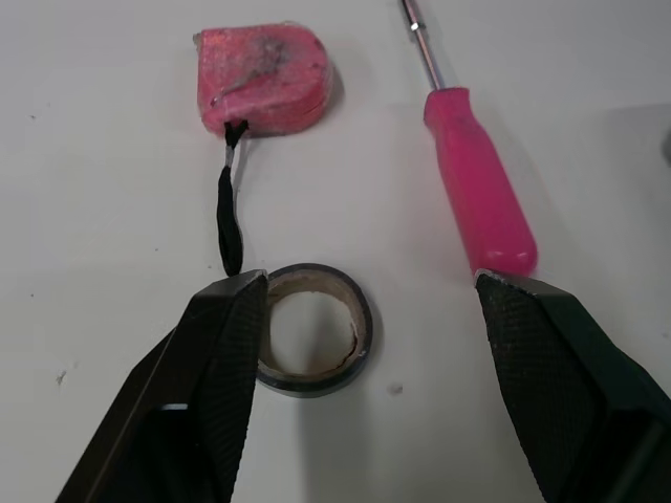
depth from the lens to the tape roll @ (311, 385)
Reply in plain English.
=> The distance from the camera to the tape roll @ (311, 385) is 4.5in.
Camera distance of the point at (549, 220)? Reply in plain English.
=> The photo places the point at (549, 220) at a depth of 5.8in.
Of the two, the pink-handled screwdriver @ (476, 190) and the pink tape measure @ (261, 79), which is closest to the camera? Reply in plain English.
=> Between the pink-handled screwdriver @ (476, 190) and the pink tape measure @ (261, 79), the one more in the foreground is the pink-handled screwdriver.
